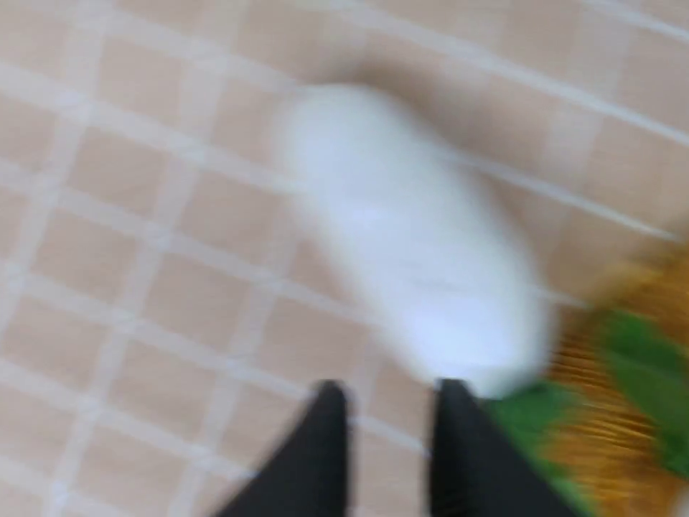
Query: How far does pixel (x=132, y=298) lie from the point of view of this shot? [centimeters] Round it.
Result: 27 centimeters.
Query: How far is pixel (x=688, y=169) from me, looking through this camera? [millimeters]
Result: 252 millimeters.
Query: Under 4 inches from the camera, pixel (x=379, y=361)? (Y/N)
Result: N.
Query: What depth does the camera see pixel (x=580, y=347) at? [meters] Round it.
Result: 0.25 meters.
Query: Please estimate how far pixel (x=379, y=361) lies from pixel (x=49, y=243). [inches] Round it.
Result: 6 inches.
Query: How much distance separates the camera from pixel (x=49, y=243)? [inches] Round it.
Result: 11 inches.
